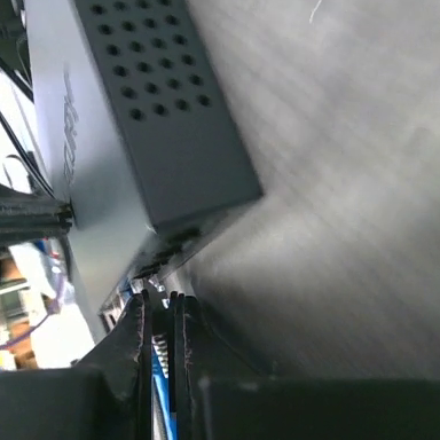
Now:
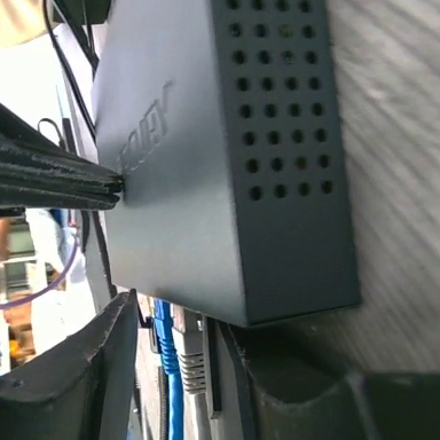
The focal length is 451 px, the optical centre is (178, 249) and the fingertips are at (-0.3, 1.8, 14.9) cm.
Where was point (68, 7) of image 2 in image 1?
[3, 59]
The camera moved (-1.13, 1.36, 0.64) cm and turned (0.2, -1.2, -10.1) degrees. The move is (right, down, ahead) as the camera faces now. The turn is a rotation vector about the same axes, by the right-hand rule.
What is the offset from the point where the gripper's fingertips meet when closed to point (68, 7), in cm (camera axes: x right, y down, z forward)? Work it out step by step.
Match in image 1: (3, 59)
Lens distortion: small
Corrected for the turn = (3, 59) rotated by (-0.2, 1.2, 10.1) degrees = (49, 36)
Disparity in y = 36 - 7 = 29 px
Pixels from centre = 36 - 249 = -213 px
Depth = (focal length × move down - pixels from centre × move ahead) / disparity = (451 × 1.36 - (-213) × 0.64) / 29 = (613.36 - (-136.32)) / 29 = 749.68 / 29 = 25.9 cm
Right of the camera ≈ -6.4 cm
Down from the camera ≈ -14.1 cm
Offset = (right, down, depth) - fingertips = (-6.4, -14.1, 25.9) - (-0.3, 1.8, 14.9) = (-6.1, -15.9, 11.0) cm
Would closing now pinch that exact spot? no
